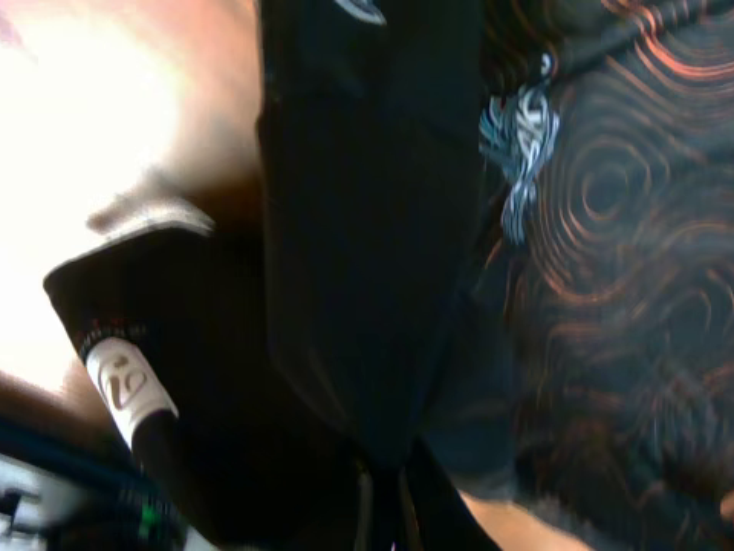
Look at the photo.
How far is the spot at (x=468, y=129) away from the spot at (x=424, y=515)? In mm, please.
188mm
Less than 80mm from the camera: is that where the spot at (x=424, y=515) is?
yes
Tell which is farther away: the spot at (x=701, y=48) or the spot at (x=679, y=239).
the spot at (x=679, y=239)
